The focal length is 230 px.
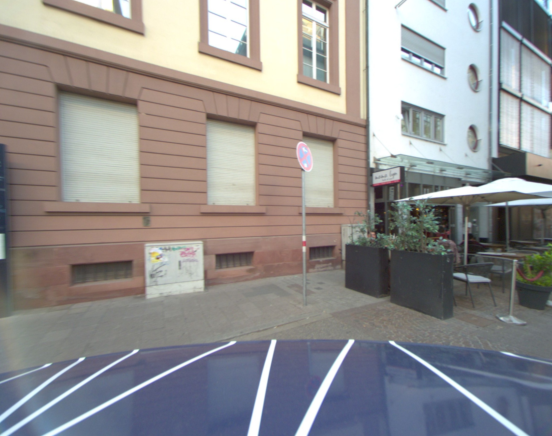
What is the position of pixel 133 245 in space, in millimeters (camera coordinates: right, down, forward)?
(-2933, 565, 4680)

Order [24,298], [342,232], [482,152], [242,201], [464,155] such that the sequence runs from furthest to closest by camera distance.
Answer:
[482,152], [464,155], [342,232], [242,201], [24,298]

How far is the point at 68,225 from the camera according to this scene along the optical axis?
4.21 m

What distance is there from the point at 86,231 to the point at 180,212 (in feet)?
5.61

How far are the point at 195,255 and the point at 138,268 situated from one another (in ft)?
3.83

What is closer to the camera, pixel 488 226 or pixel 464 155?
pixel 464 155

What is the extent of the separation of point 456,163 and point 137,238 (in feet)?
40.8

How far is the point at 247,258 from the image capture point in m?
5.74

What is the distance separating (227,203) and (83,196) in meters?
2.91

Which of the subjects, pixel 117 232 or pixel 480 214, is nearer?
pixel 117 232

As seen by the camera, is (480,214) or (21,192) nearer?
(21,192)

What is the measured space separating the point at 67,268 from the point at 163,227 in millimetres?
1766

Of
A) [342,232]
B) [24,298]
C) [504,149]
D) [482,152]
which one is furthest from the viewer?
[504,149]

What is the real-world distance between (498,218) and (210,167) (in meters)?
14.5

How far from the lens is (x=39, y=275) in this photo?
13.1 feet

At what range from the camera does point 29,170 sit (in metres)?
4.00

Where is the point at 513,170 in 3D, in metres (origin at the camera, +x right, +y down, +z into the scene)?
(11.20, -2.21, 10.98)

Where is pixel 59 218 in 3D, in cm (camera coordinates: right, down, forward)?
(-392, 2, 412)

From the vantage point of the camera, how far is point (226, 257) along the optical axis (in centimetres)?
545

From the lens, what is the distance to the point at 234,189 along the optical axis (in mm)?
5958

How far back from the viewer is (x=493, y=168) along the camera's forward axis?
11.5m

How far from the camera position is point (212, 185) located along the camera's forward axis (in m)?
5.64

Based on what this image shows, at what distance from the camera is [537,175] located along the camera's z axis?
11.2 m
